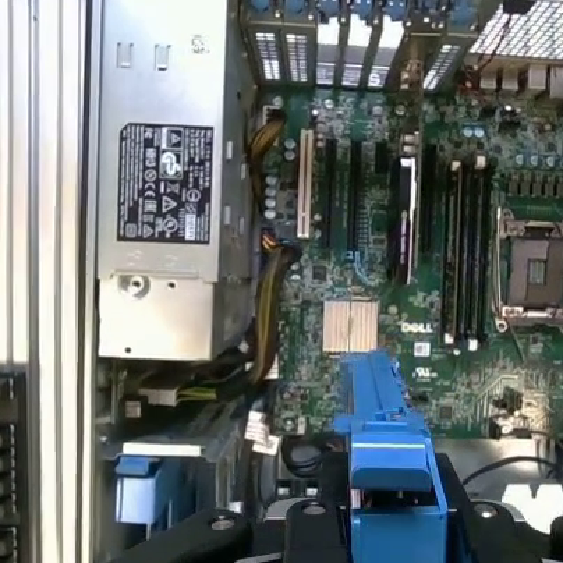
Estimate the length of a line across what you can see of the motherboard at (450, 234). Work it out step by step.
Actual size ≈ 28.6 cm
Opposite edges: (447, 436), (453, 96)
Size in the image = √((453 - 447)² + (436 - 96)²) = 340 px
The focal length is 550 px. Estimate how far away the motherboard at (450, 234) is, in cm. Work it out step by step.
Depth = focal length × actual size / size in the image = 550 × 28.6 / 340 = 46.3 cm
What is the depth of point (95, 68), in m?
0.294
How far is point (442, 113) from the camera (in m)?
0.456
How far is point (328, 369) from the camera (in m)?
0.460
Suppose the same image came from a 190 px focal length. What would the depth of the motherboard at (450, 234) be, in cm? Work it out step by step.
Depth = focal length × actual size / size in the image = 190 × 28.6 / 340 = 16.0 cm
